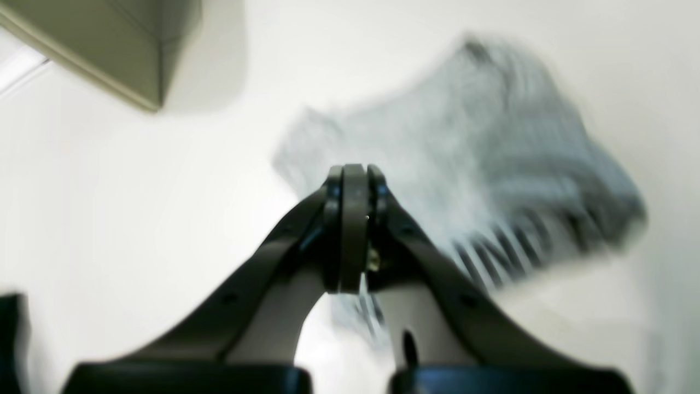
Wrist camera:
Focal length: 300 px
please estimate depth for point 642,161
0.239 m
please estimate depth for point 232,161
0.322 m
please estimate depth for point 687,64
0.247 m
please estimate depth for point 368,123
0.294 m
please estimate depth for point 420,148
0.277 m
